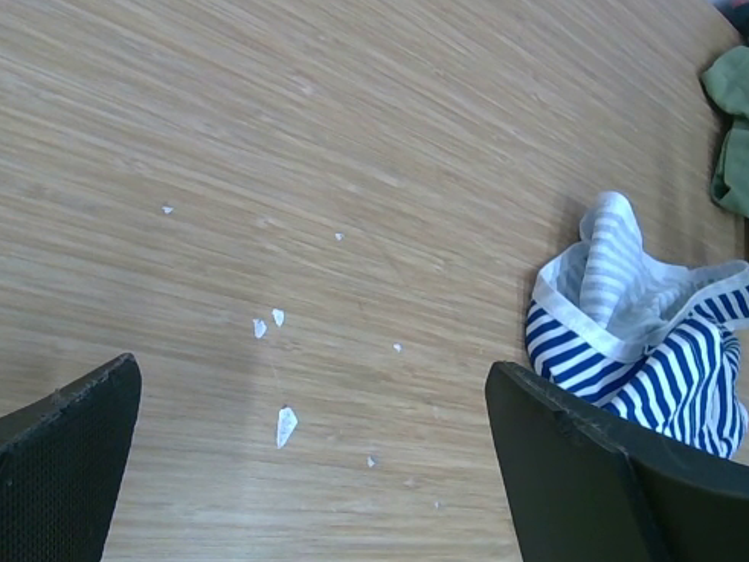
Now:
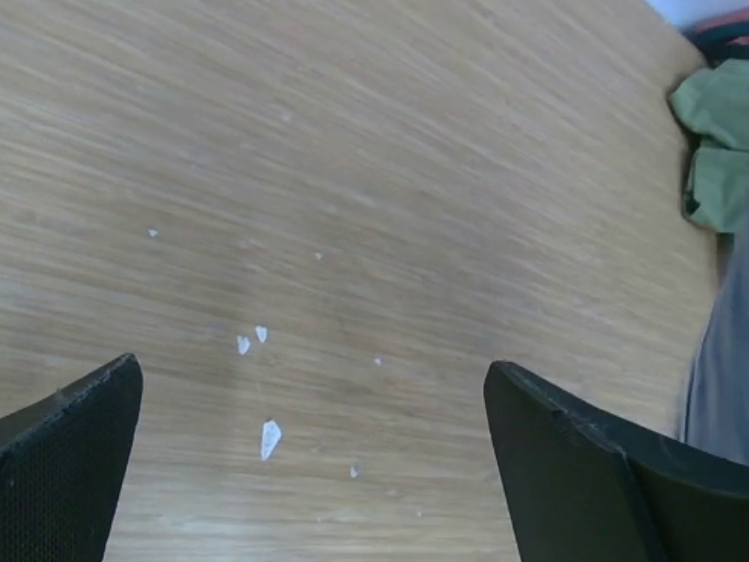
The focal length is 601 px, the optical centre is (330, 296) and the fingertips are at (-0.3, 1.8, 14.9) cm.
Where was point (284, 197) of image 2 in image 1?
[303, 174]
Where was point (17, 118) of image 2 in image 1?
[25, 85]
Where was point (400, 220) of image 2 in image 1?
[423, 201]
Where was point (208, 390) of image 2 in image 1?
[223, 375]
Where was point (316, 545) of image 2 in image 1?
[331, 536]
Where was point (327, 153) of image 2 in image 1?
[349, 128]
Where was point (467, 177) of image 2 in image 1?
[493, 157]
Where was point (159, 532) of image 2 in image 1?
[171, 521]
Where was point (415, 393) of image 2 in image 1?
[435, 380]
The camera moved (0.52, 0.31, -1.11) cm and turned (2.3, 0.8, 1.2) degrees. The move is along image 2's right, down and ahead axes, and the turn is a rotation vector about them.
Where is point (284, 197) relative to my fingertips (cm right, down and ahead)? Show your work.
Same point in image 1: (303, 174)
Lens distortion: small
Corrected for the turn = (303, 174) rotated by (-2.3, -0.8, -1.2) degrees = (293, 200)
Disparity in x = 293 - 284 = 9 px, too small to triangulate
Estimated depth ≈ 28.5 cm
Right of the camera = (x - centre x) × depth / focal length = (284 - 330) × 28.5 / 601 = -2.2 cm
Down from the camera = (y - centre y) × depth / focal length = (197 - 296) × 28.5 / 601 = -4.7 cm
Offset = (right, down, depth) - fingertips = (-2.2, -4.7, 28.5) - (-0.3, 1.8, 14.9) = (-1.9, -6.5, 13.6) cm
Would closing now pinch that exact spot? no
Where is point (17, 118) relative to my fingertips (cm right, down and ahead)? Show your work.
Same point in image 1: (25, 85)
Lens distortion: small
Corrected for the turn = (25, 85) rotated by (-2.3, -0.8, -1.2) degrees = (14, 117)
Disparity in x = 14 - 17 = -3 px, too small to triangulate
Estimated depth ≈ 22.2 cm
Right of the camera ≈ -11.7 cm
Down from the camera ≈ -6.7 cm
Offset = (right, down, depth) - fingertips = (-11.7, -6.7, 22.2) - (-0.3, 1.8, 14.9) = (-11.4, -8.5, 7.3) cm
Would closing now pinch that exact spot? no
